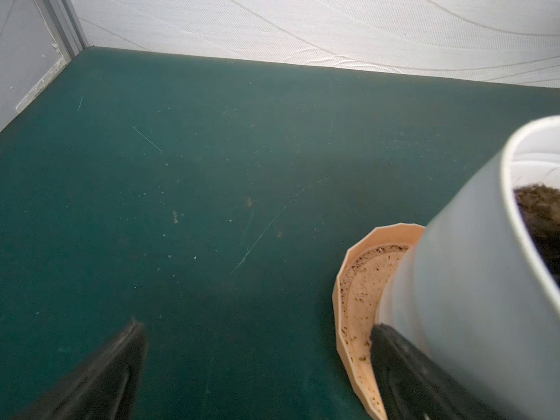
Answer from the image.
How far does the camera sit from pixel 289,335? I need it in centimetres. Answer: Somewhere near 14.8 centimetres.
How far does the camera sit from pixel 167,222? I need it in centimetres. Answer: Somewhere near 17.8 centimetres.
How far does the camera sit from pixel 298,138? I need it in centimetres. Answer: Somewhere near 26.0 centimetres.
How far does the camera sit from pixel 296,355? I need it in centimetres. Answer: Somewhere near 14.3 centimetres.
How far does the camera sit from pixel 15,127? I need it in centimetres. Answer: Somewhere near 20.9 centimetres.
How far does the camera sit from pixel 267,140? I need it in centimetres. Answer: Somewhere near 25.0 centimetres.
